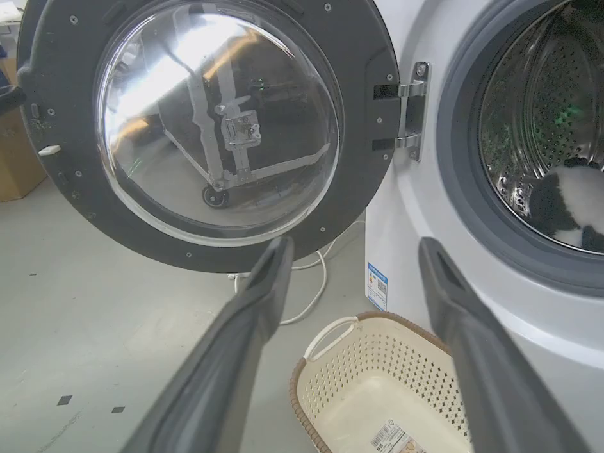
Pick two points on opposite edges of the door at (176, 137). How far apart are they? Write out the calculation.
Actual size ≈ 46.1 cm
Endpoints: (29, 137), (397, 137)
Size in the image = 397 − 29 = 368 px
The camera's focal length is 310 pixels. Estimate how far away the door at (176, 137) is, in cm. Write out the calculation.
Distance = focal length × actual size / size in the image = 310 × 46.1 / 368 = 38.8 cm
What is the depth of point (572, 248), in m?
0.425
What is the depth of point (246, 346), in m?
0.073
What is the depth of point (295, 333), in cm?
72.4
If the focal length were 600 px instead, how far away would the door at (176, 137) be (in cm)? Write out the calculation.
Distance = focal length × actual size / size in the image = 600 × 46.1 / 368 = 75.2 cm
